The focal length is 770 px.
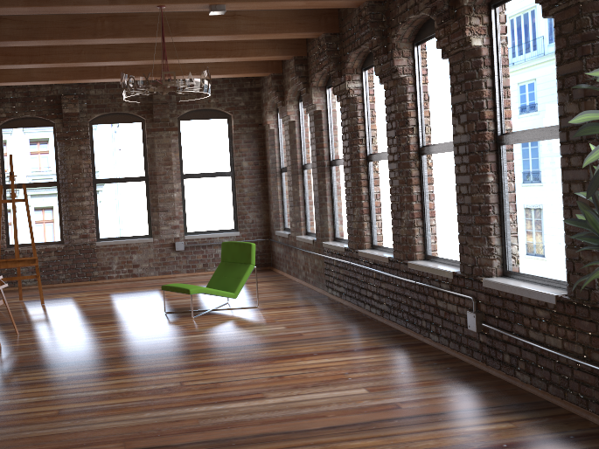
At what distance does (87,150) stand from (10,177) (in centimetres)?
208

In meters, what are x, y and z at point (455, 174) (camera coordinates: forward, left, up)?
(6.16, -1.22, 0.40)

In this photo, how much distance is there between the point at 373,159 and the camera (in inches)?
332

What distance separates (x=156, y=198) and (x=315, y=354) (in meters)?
6.99

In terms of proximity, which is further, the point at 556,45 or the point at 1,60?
the point at 1,60

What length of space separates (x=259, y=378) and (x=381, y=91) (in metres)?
3.59

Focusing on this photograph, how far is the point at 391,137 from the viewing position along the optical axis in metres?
7.46

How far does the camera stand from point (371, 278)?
8321mm

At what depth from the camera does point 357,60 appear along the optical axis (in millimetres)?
8455

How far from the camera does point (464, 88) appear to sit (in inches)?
232

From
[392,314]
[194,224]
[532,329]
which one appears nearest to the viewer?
[532,329]

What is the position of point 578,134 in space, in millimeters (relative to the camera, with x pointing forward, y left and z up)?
(2876, -1010, 326)

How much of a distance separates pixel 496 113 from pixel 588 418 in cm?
226

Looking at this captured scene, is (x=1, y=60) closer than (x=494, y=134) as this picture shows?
No

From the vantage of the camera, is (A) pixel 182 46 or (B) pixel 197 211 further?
(B) pixel 197 211

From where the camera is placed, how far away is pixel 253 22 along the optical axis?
8.41 metres

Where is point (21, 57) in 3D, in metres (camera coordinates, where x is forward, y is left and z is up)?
(9.22, 3.39, 2.04)

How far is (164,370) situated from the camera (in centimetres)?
634

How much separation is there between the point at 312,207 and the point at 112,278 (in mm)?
3920

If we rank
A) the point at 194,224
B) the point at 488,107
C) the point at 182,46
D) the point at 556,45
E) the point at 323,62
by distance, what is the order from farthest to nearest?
the point at 194,224 > the point at 182,46 > the point at 323,62 > the point at 488,107 > the point at 556,45

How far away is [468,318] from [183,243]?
780 cm

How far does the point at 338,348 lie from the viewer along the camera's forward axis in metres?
6.85

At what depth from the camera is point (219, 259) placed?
13.3 m
